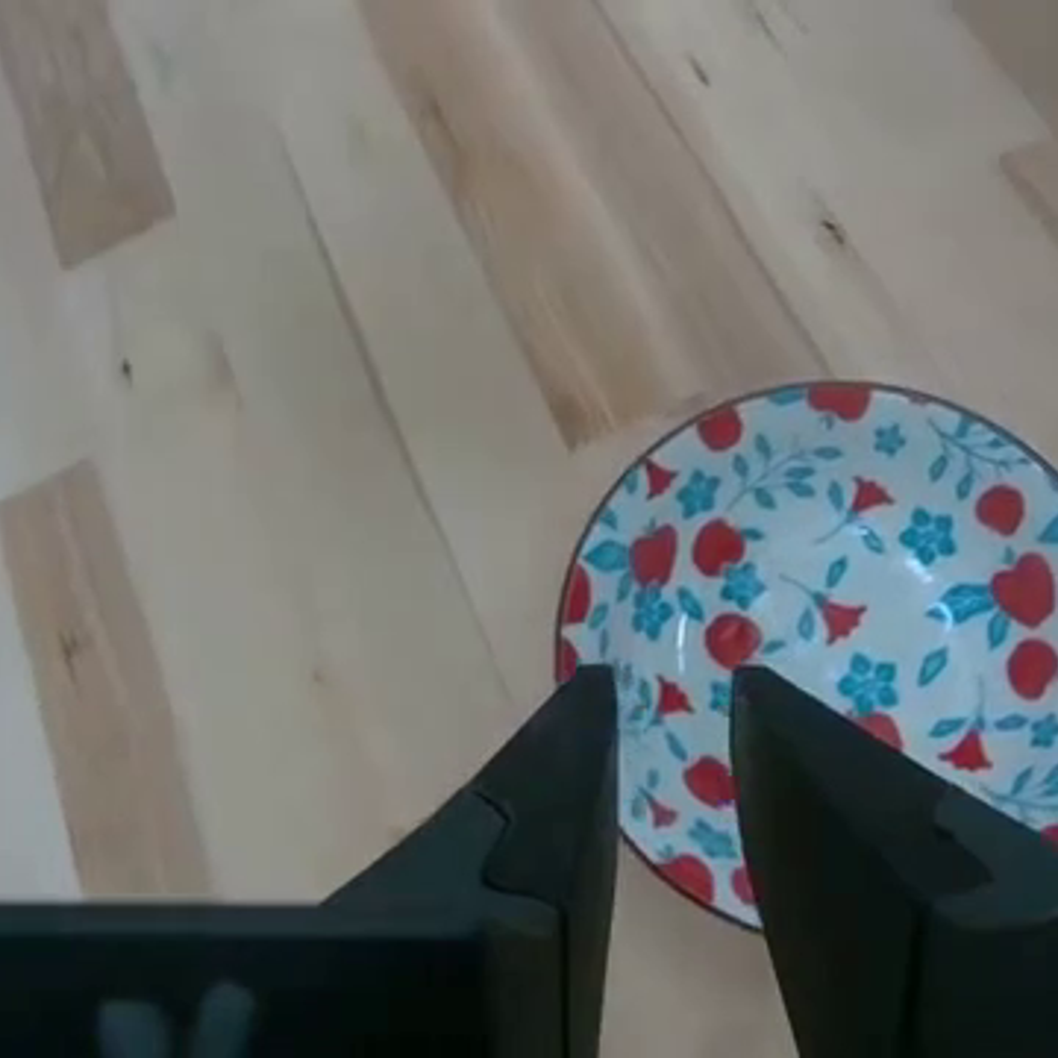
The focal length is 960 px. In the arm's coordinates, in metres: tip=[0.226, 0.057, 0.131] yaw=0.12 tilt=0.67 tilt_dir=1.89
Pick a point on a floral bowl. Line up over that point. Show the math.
Floral bowl: pixel (841, 539)
Going straight down, the gripper lands at: (708, 767)
Offset right in the picture ≈ 0.037 m
Offset up in the picture ≈ 0.055 m
Picture right, in the arm's axes = (cos(yaw), sin(yaw)) = (cos(0.12), sin(0.12)) = (0.993, 0.120)
Picture up, in the arm's axes = (-sin(yaw), cos(yaw)) = (-0.120, 0.993)
Move = offset right × picture right + offset up × picture up = 0.037 × (0.993, 0.120) + 0.055 × (-0.120, 0.993) = (0.030, 0.059) m
New position = tip + move = (0.226, 0.057) + (0.030, 0.059) = (0.256, 0.116) m
Length of the move = √(0.030² + 0.059²) = 0.066 m
Lined up before the move (within 0.02 m)? 0.066 ≥ 0.02, so no
